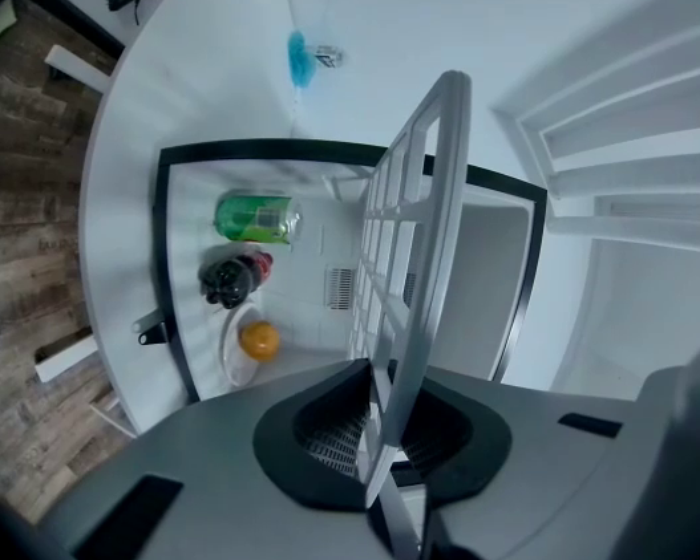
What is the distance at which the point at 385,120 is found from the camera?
57.3cm

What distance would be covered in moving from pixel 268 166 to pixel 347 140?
56.4 centimetres

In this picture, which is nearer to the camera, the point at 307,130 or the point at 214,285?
the point at 214,285

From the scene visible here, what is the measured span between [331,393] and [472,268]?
292mm

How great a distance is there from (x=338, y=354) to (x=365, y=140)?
673mm

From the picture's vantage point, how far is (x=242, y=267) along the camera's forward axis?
9.74 inches

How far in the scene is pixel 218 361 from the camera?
279mm

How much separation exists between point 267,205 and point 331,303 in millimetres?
244

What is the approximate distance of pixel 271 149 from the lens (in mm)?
156

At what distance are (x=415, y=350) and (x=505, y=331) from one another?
0.762 feet

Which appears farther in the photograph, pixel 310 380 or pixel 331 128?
pixel 331 128

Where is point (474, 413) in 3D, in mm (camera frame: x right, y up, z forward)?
(40, -46, 54)

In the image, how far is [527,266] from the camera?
0.187 metres

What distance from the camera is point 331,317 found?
0.433 metres

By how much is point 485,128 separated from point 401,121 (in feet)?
1.297

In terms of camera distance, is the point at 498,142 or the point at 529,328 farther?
the point at 529,328

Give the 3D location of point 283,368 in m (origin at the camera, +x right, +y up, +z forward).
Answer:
(-0.143, -0.188, 0.411)

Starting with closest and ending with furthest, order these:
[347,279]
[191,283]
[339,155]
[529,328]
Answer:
[339,155]
[191,283]
[347,279]
[529,328]

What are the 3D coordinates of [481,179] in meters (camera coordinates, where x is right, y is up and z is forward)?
(0.133, 0.101, 0.162)

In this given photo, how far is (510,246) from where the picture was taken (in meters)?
0.201

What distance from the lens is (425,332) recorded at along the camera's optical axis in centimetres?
6.3

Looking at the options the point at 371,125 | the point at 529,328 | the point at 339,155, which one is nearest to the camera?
the point at 339,155

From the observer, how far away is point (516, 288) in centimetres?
19.7
